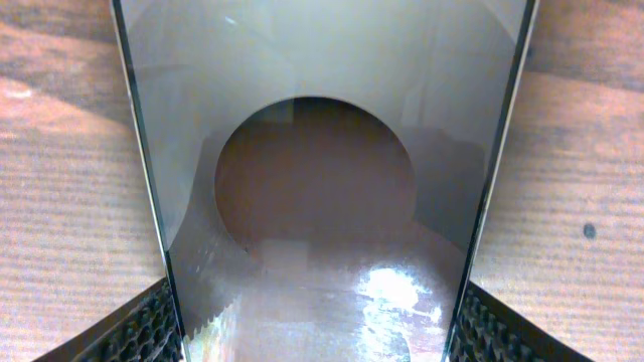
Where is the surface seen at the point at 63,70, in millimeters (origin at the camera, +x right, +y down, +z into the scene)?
(-59, -25, 74)

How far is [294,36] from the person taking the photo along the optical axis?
0.224 ft

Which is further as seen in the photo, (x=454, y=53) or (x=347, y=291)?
(x=347, y=291)

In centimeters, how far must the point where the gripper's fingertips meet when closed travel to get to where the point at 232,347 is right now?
3.2

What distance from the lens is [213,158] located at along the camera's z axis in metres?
0.078

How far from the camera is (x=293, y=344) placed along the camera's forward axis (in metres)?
0.098

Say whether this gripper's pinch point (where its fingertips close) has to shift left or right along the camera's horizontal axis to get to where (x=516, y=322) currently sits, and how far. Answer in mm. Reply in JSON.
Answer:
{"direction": "right", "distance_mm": 41}

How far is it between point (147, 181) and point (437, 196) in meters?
0.074

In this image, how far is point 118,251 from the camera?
0.094 m

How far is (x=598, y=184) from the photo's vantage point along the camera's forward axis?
0.083m

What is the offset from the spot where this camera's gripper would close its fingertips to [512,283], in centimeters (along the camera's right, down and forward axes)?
(5.7, -0.4, 0.1)

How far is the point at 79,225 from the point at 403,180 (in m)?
0.089

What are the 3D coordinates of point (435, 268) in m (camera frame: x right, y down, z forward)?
(0.030, 0.024, 0.089)

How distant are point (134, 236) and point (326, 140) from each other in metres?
0.062

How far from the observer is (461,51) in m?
0.069

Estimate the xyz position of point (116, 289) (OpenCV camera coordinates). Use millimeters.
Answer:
(-64, 33, 100)

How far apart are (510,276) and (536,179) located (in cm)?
3.1

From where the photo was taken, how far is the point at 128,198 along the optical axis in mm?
87

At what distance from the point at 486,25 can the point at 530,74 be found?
1.6cm

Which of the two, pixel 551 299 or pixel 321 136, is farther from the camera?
pixel 551 299

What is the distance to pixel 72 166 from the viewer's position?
0.273ft

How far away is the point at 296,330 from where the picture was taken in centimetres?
9.6

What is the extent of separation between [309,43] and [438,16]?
2.7cm

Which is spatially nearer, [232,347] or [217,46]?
[217,46]

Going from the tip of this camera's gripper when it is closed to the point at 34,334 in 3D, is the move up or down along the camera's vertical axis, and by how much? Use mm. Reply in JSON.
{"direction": "down", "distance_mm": 17}
